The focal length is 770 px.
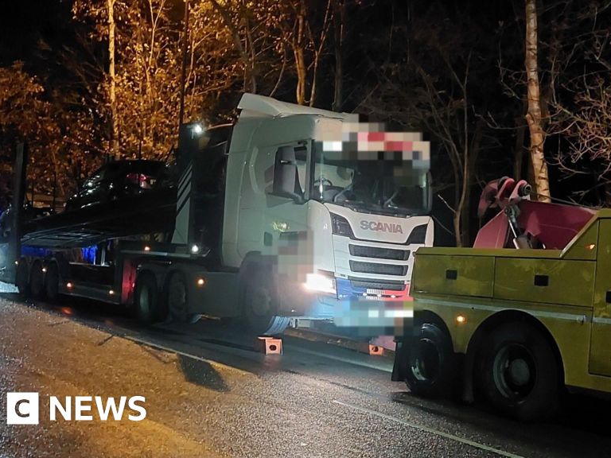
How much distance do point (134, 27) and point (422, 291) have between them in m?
18.8

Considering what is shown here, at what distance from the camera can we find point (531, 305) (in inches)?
289

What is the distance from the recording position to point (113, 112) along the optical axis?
80.2ft

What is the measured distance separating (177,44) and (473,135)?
9.75m

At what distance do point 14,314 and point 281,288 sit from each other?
6226 mm

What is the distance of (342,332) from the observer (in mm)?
11243

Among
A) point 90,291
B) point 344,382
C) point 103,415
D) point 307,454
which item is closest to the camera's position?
point 307,454

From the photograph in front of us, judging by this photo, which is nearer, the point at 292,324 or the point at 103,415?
the point at 103,415

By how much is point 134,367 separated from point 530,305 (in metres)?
4.64

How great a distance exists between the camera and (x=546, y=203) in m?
9.11

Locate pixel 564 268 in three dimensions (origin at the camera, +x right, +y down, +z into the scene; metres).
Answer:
(2.39, 0.36, 7.09)

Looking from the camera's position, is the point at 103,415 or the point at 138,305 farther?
the point at 138,305

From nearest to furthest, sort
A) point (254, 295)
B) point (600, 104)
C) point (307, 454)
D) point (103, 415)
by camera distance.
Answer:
point (307, 454) < point (103, 415) < point (254, 295) < point (600, 104)

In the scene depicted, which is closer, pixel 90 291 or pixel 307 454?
pixel 307 454

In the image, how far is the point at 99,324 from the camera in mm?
13530

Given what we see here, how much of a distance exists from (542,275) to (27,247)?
15.1 meters

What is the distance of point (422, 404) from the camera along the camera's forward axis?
317 inches

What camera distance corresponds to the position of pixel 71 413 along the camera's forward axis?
22.5 feet

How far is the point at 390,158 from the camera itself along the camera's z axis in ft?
35.9

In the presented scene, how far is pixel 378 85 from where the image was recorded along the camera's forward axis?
21.1 m

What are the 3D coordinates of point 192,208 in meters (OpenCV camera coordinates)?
(-1.91, -0.34, 13.10)

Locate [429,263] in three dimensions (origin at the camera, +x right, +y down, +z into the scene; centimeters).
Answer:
(138, 39, 860)

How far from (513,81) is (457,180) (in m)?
3.28
